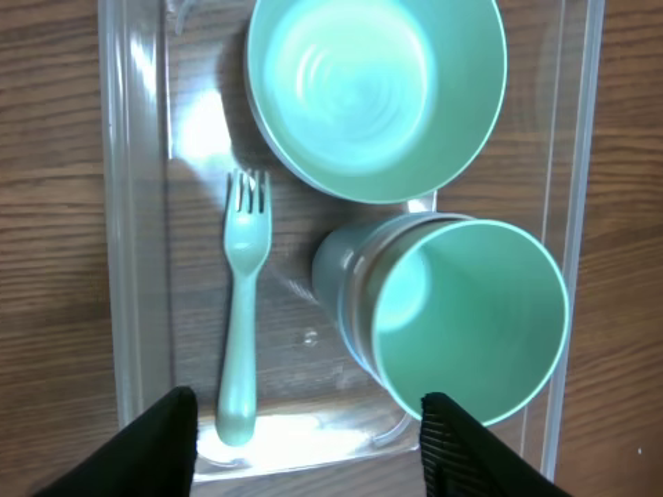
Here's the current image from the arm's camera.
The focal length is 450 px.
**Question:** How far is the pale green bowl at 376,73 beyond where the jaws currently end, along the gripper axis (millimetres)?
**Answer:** Close to 185 millimetres.

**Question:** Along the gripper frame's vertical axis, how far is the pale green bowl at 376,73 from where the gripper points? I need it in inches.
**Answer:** The gripper should go 2.0 inches up.

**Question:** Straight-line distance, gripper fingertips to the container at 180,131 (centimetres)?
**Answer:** About 18.4 centimetres from the container at 180,131.

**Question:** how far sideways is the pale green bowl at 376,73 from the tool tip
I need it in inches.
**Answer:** 1.4 inches to the right or so.

